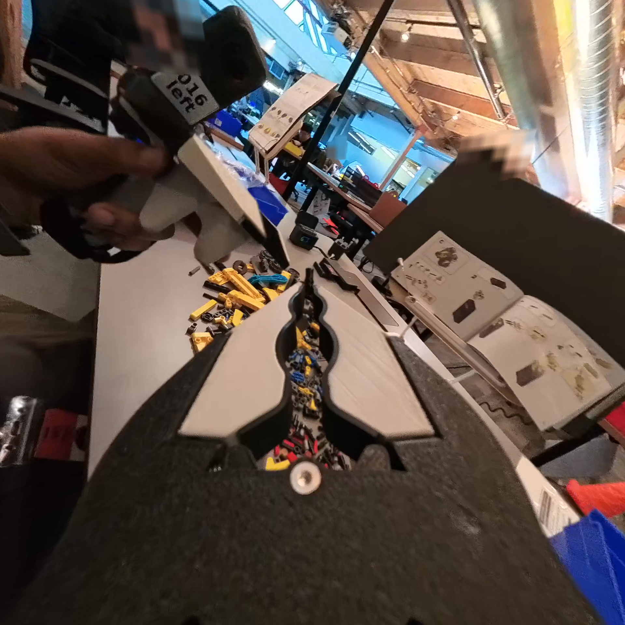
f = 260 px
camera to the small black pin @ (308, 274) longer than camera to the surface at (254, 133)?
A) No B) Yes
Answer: A
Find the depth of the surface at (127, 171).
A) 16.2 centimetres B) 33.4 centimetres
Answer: A
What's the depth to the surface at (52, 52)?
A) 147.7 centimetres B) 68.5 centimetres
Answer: A
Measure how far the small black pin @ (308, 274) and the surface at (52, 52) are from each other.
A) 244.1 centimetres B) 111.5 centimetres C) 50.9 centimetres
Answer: A
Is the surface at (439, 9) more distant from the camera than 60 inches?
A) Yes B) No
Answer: A
